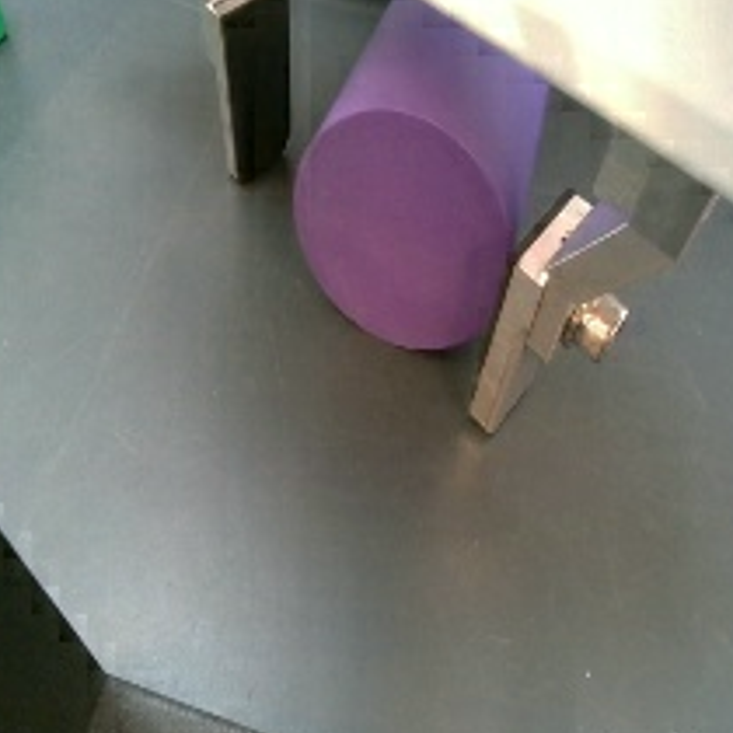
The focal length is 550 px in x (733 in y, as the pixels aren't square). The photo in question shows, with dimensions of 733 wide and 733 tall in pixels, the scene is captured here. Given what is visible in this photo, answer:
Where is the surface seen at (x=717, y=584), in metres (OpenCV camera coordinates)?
(0.074, 0.035, 0.120)

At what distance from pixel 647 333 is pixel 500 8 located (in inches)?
3.90

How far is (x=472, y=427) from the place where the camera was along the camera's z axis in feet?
0.433

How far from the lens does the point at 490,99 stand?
0.127 metres

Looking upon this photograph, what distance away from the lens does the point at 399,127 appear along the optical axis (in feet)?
0.374

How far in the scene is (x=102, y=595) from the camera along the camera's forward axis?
0.339ft

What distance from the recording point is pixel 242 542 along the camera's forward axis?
0.112 m

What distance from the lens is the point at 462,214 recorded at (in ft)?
0.389

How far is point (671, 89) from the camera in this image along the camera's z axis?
68 millimetres

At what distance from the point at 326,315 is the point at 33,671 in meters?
0.092

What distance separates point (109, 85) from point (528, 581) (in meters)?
0.175

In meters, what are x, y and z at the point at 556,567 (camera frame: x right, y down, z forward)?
(0.040, 0.032, 0.118)

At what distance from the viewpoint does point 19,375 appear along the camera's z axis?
12.4cm

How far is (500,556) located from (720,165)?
0.071 m

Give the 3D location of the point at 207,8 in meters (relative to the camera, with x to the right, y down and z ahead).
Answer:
(-0.041, -0.069, 0.137)

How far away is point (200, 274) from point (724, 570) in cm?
13.4

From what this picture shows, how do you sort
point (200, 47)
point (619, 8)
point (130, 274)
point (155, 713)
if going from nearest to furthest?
point (619, 8) → point (155, 713) → point (130, 274) → point (200, 47)

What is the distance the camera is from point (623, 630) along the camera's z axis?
113mm

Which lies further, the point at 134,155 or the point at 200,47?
the point at 200,47

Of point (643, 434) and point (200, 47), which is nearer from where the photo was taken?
point (643, 434)

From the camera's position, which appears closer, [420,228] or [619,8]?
[619,8]

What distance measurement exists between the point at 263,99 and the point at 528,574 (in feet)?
0.387

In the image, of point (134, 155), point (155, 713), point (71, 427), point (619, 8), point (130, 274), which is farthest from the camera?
point (134, 155)
